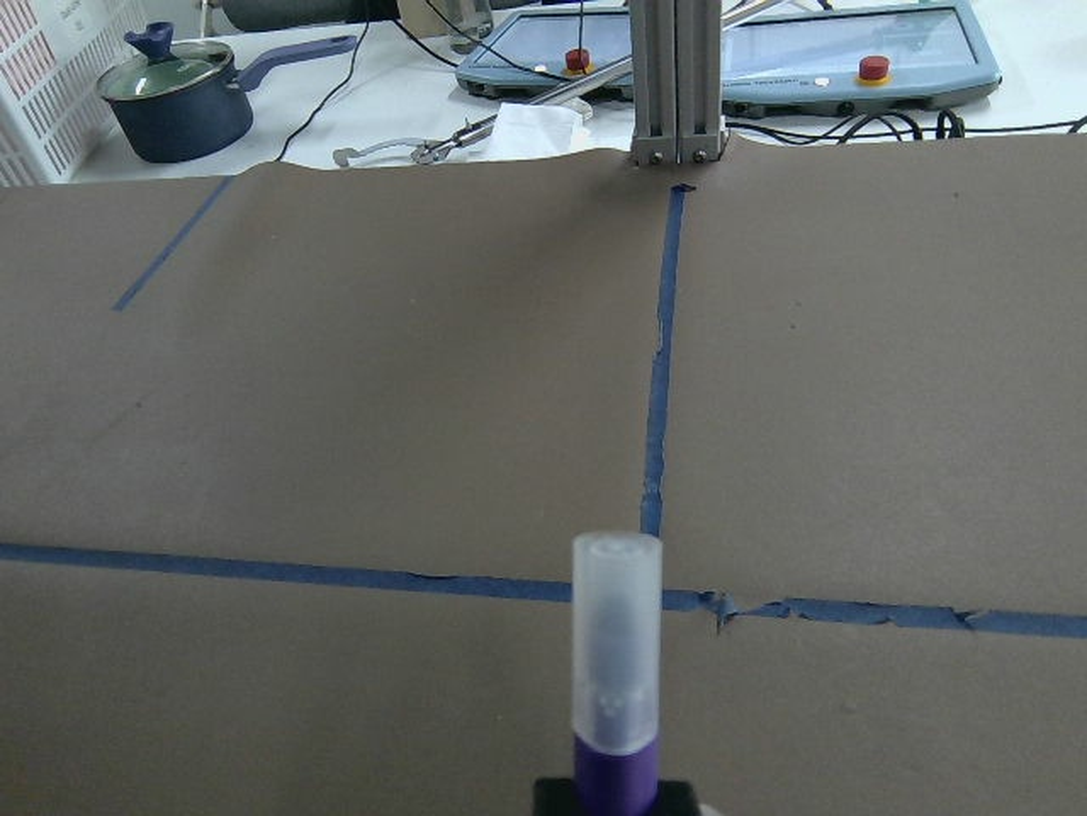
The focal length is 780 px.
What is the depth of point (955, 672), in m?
0.30
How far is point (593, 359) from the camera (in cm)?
46.1
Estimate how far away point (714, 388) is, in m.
0.43
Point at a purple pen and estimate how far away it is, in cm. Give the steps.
Location: (617, 565)
Edges: (573, 674), (658, 674)
Apparent size = 658 - 573 = 85 px
True size ≈ 1.5 cm
Distance from the camera = focal length × true size / apparent size = 780 × 1.5 / 85 = 13.8 cm
